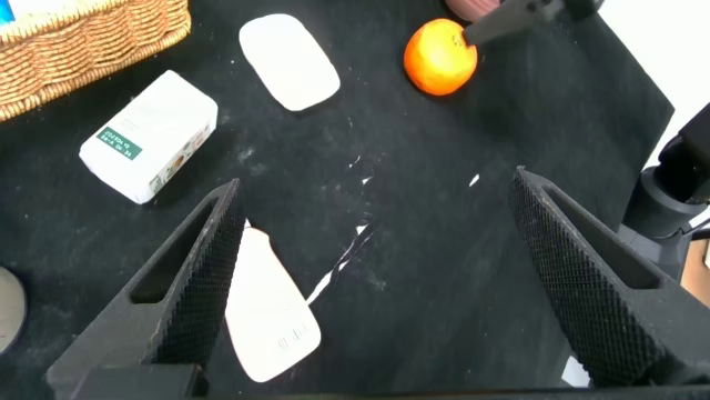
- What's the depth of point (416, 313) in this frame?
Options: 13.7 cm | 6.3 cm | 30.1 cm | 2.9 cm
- 30.1 cm
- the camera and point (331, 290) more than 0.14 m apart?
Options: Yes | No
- Yes
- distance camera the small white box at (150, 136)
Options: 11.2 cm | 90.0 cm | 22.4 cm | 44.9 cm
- 22.4 cm
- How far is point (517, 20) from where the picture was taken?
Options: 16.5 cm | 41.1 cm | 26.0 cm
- 26.0 cm
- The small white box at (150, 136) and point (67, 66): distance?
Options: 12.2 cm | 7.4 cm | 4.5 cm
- 7.4 cm
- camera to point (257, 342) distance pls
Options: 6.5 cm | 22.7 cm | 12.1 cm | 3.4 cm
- 22.7 cm
